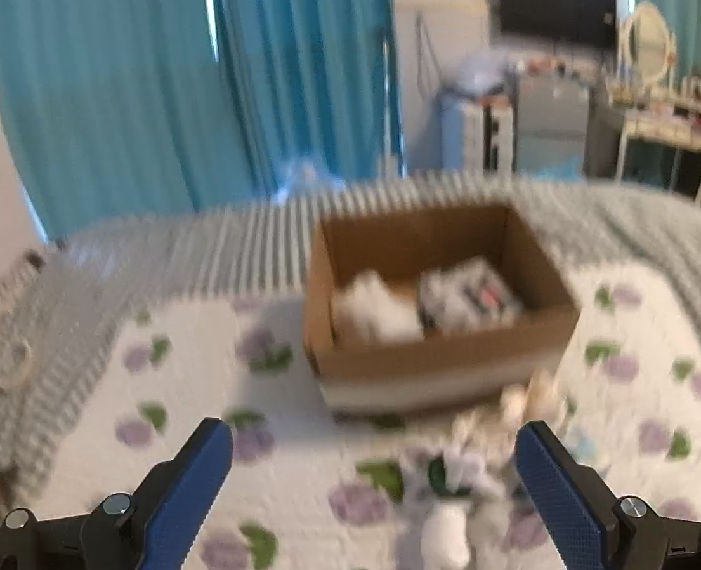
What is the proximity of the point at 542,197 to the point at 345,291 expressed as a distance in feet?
1.27

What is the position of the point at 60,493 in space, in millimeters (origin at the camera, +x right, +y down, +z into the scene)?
(-293, 196, 266)

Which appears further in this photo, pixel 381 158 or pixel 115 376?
pixel 381 158

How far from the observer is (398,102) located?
198.5 cm

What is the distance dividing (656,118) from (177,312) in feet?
7.40

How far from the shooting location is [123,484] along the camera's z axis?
0.29 metres

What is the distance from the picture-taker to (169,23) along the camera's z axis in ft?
4.07

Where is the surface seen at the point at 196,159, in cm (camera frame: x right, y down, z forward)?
(-68.6, -56.8, 159.6)

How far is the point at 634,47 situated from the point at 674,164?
81.0 centimetres

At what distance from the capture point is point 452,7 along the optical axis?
1.64 meters

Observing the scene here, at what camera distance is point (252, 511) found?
27.6 centimetres

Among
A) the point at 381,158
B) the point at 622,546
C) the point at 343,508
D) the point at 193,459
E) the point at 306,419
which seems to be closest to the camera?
the point at 622,546

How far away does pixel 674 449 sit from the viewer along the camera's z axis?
0.24 metres

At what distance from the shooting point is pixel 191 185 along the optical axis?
1.55 metres

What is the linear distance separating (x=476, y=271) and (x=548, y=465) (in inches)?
12.16

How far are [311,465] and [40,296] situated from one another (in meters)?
0.61

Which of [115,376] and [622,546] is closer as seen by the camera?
[622,546]

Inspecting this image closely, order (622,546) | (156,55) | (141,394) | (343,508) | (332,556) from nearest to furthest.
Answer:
(622,546) < (332,556) < (343,508) < (141,394) < (156,55)

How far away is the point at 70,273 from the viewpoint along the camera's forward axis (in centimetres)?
60.5

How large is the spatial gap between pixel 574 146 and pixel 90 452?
6.911 feet

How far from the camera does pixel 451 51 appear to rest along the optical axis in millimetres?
1785

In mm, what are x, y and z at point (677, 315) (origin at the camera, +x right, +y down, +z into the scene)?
(409, 28, 364)

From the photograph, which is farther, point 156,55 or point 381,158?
point 381,158
